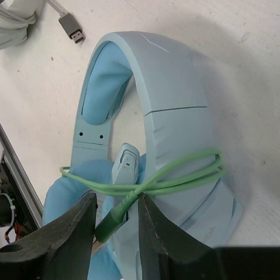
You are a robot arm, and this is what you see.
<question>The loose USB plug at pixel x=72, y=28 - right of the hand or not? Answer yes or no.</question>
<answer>no</answer>
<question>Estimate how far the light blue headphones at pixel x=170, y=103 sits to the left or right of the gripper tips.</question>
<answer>2.8 cm right</answer>
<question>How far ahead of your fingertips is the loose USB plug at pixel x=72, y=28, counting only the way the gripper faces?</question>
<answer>approximately 25.0 cm</answer>
